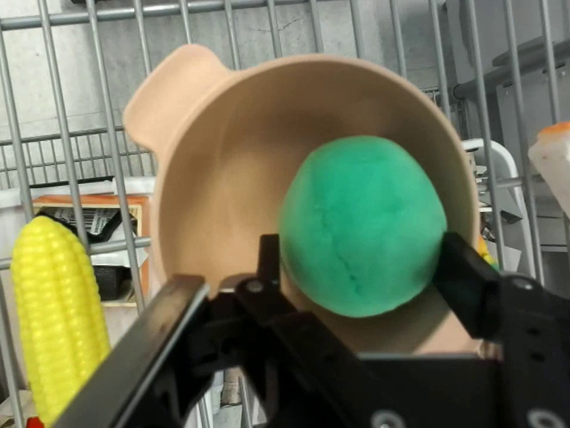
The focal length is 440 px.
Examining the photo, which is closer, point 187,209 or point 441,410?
point 441,410

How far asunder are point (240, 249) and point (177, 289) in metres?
0.090

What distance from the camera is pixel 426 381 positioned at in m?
0.088

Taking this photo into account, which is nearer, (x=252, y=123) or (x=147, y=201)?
(x=252, y=123)

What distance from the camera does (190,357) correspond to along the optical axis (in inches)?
4.41

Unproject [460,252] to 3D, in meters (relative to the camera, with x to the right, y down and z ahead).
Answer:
(0.059, 0.013, 0.147)

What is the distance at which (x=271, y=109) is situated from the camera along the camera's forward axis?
7.11 inches

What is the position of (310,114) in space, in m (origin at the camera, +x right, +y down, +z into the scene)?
(0.011, -0.042, 0.185)

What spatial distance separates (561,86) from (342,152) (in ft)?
2.067

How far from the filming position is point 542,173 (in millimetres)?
215

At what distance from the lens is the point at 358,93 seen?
17.0 centimetres

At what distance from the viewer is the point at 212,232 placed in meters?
0.197

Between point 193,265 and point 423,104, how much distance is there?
0.114 meters

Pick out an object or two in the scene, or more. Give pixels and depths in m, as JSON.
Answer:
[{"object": "pot", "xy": [221, 161], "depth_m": 0.191}, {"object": "plushy", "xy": [363, 208], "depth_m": 0.151}]

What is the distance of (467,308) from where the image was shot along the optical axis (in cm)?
13.9

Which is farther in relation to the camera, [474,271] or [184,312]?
[474,271]

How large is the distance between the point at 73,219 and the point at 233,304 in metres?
0.518

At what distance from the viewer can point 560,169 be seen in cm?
20.3
